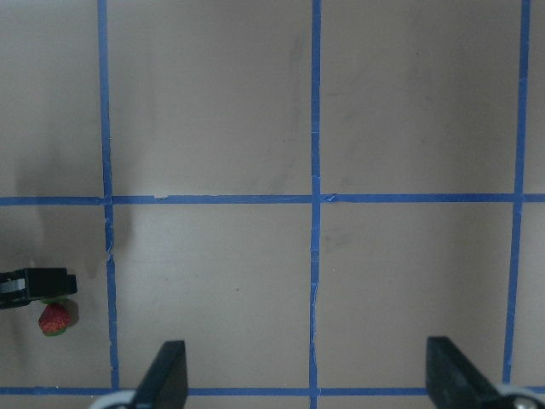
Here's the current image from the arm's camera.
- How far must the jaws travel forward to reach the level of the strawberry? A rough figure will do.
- Approx. 28 centimetres.
